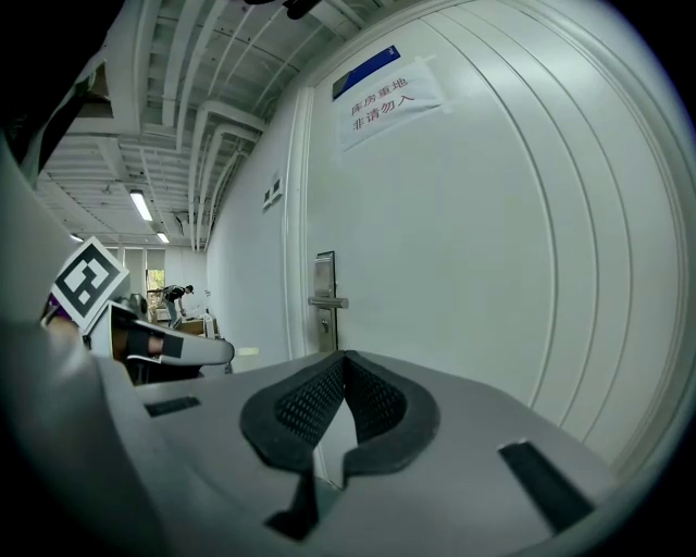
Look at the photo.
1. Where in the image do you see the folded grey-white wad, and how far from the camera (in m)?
not found
2. What margin of depth does point (271, 323) have over point (342, 280)? No need to be exact.
0.31 metres
3. Where in the image do you see the door lock, and how far from the camera (in m)?
(324, 287), 0.44 metres
4. I'd like to know the distance between point (273, 224) and point (484, 200). No need to be exact.
0.75 metres
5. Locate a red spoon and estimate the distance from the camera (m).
no red spoon in this image
